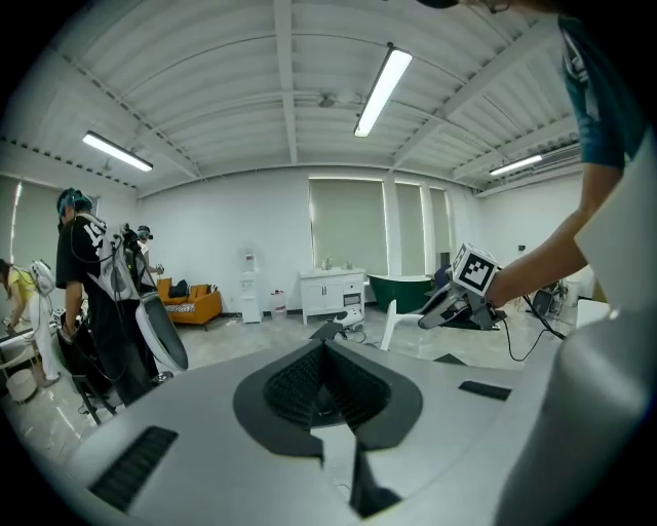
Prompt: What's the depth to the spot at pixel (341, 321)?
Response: ~2.163 metres.

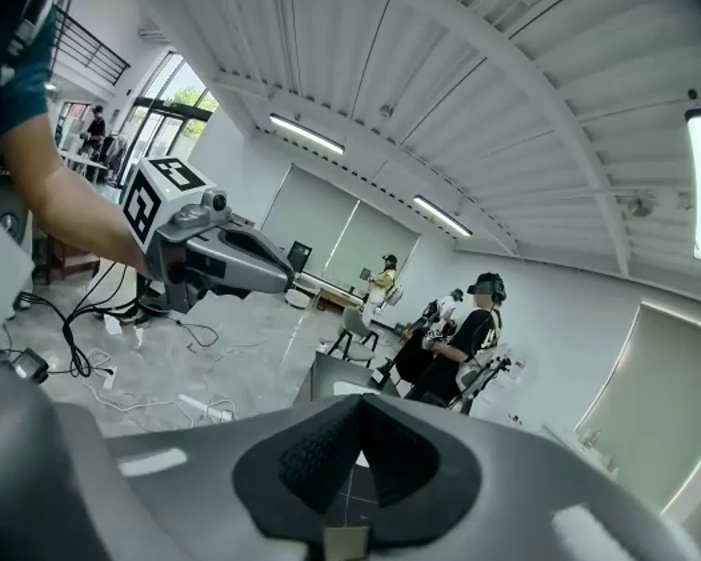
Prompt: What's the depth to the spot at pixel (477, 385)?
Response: ~1.062 metres.

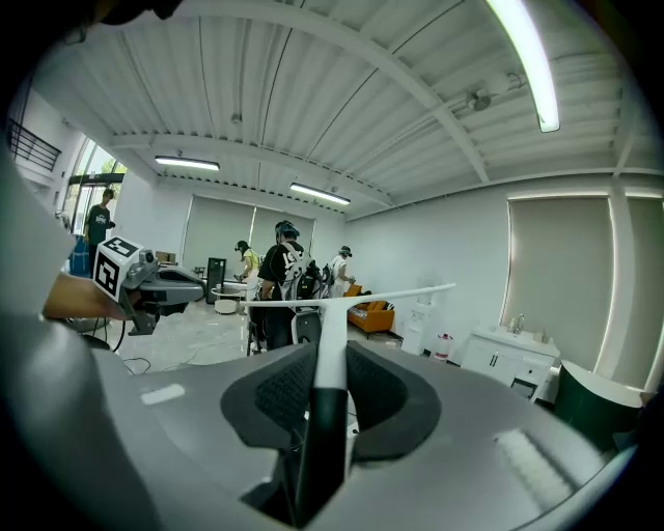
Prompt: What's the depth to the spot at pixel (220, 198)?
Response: ~3.837 metres.

